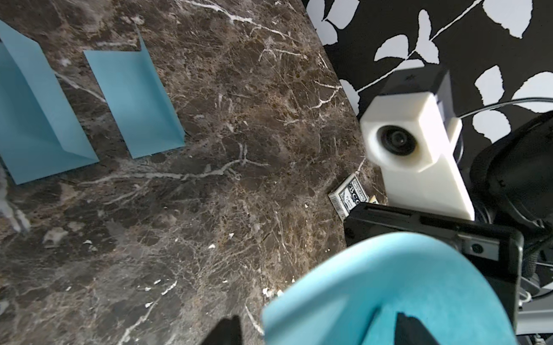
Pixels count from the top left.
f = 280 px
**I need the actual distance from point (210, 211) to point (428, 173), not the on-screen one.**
about 27.3 cm

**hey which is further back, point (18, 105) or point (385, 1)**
point (385, 1)

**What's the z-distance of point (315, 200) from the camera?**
about 49.0 cm

